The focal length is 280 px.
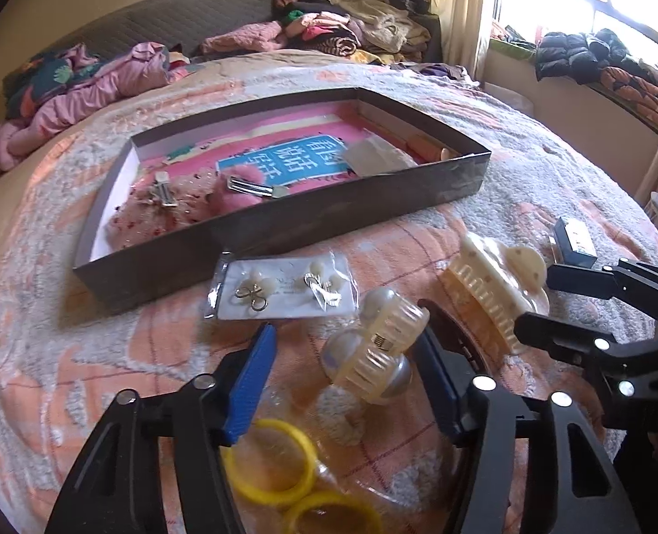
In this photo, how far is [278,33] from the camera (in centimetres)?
120.5

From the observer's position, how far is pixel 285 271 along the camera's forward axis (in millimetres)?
134

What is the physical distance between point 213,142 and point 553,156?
47.1 centimetres

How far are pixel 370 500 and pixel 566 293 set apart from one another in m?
0.179

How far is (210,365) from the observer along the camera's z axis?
11.5 cm

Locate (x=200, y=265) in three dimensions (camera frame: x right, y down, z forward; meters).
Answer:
(-0.069, 0.000, 0.140)

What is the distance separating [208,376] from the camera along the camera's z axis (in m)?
0.077

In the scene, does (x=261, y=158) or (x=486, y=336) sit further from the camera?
(x=261, y=158)

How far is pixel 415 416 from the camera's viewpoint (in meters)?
0.104

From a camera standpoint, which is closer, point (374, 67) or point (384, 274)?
point (384, 274)

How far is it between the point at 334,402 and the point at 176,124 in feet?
1.050

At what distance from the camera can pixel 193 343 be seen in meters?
0.122

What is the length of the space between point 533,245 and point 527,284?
72mm

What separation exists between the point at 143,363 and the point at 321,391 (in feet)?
0.291

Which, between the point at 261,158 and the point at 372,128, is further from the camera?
the point at 372,128

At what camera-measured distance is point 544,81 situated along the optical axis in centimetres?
93.2

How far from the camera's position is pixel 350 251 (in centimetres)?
16.1

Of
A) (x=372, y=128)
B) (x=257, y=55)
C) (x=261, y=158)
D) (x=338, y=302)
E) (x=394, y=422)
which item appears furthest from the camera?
(x=257, y=55)

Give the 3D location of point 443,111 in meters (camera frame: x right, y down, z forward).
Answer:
(0.177, -0.243, 0.365)

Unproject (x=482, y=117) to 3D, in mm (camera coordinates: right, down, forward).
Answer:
(257, -251, 374)

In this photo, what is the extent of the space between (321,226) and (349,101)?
0.849ft

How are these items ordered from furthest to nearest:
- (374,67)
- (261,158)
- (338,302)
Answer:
(374,67), (261,158), (338,302)

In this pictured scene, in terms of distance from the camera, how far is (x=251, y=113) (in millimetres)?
292
